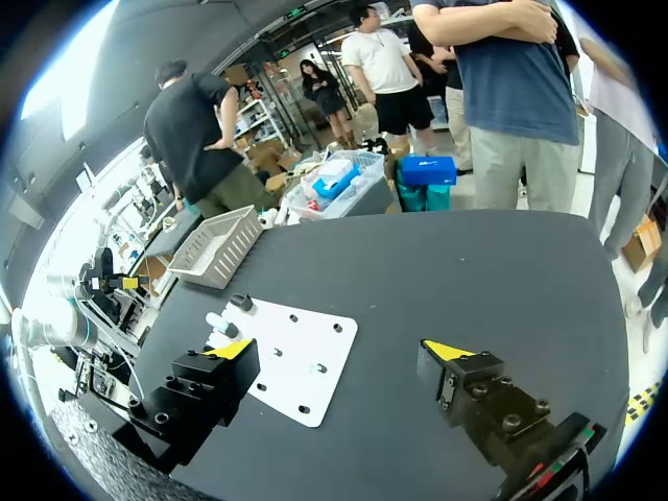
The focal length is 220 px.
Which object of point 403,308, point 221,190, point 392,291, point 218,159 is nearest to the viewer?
point 403,308

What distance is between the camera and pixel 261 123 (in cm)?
305.6

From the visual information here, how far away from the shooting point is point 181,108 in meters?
0.616

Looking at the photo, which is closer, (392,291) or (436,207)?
(392,291)

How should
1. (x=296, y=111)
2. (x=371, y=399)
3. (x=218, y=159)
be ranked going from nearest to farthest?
(x=371, y=399), (x=218, y=159), (x=296, y=111)

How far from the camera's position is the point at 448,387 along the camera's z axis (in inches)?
2.73

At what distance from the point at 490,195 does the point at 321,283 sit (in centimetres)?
60.5

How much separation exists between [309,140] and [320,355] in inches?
156.55

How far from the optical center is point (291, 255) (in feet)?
1.537

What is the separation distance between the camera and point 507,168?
0.445 metres

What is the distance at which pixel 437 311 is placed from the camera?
0.261 meters

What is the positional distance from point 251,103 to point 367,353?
12.394ft

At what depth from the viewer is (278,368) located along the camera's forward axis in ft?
0.932

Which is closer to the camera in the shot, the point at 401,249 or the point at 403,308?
the point at 403,308

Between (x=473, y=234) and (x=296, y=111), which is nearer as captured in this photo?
(x=473, y=234)

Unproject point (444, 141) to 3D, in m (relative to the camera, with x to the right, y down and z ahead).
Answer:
(1.295, -1.484, 2.189)

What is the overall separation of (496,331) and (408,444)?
16.6cm

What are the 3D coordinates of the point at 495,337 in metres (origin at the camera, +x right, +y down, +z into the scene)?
(0.187, 0.091, 0.203)

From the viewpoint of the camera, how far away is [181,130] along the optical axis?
2.230ft

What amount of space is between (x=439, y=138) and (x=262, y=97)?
2666mm

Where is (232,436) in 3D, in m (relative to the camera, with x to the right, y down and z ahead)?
(-0.166, 0.273, 0.232)

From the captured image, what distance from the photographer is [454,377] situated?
0.066 metres

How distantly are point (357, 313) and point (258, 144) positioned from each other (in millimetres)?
3352
